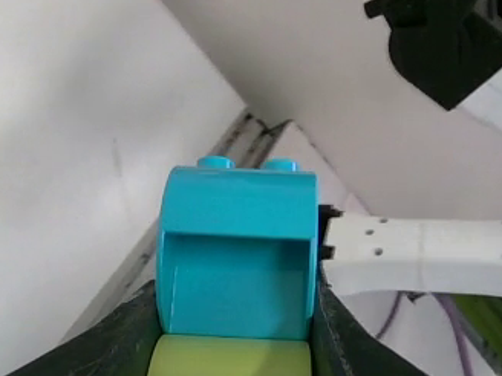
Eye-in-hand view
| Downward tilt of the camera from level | 39° |
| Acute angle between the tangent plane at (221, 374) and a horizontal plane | 44° |
